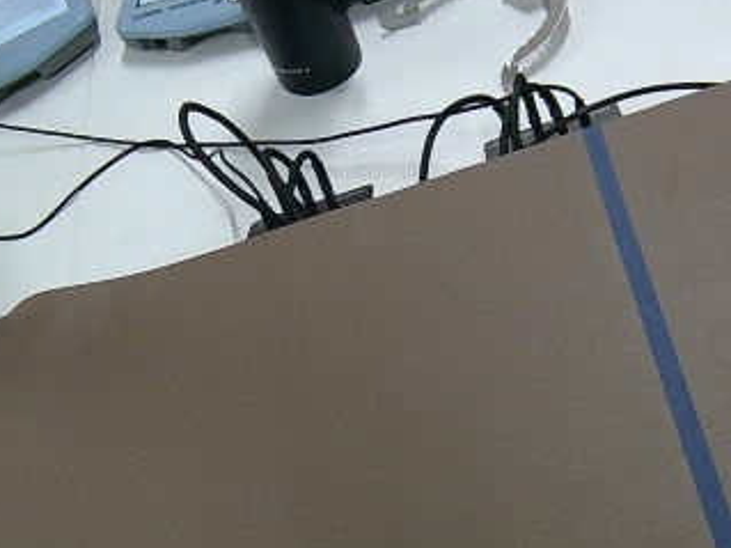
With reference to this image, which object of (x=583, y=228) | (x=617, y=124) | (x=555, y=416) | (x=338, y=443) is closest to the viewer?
(x=555, y=416)

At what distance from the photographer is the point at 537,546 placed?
43.8 centimetres

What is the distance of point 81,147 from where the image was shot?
3.004 feet

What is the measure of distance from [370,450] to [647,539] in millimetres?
138

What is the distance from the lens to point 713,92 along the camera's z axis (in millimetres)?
568

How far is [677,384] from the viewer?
18.30 inches

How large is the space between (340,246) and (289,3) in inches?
10.98

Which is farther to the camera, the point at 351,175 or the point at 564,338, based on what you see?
the point at 351,175

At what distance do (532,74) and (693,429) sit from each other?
39.9 cm

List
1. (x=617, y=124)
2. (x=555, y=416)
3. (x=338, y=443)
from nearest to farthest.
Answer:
(x=555, y=416)
(x=338, y=443)
(x=617, y=124)

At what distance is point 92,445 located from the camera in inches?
21.95

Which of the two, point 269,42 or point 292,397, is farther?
point 269,42

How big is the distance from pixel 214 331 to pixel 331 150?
0.263 m

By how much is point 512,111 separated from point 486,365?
197 millimetres

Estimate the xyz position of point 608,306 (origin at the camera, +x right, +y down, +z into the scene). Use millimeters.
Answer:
(117, 15, 504)

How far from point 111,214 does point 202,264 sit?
0.842 feet

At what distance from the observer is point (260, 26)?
82.0cm

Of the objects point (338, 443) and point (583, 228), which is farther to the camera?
point (583, 228)

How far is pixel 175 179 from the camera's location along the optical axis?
0.847 m

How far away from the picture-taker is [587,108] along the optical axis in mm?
664

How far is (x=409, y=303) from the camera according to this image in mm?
547

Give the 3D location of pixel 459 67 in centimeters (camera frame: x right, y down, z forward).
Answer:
(7.2, -15.6, 81.5)

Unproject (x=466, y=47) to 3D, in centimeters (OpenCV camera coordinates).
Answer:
(7.8, -17.4, 82.8)
